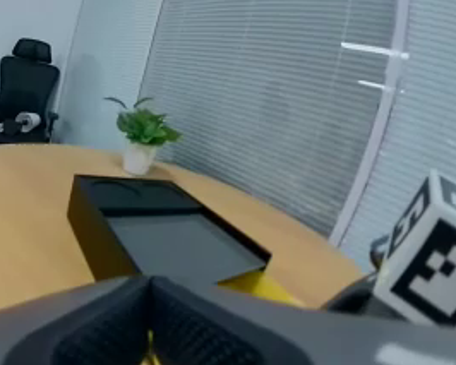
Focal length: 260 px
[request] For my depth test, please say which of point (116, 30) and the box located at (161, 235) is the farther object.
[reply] point (116, 30)
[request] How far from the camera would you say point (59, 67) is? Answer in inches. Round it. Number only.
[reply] 70
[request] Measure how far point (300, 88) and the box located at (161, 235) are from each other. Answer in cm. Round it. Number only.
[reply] 75
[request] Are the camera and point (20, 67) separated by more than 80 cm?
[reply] yep
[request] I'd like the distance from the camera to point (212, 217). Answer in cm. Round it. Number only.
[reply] 43
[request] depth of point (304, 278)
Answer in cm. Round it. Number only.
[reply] 50
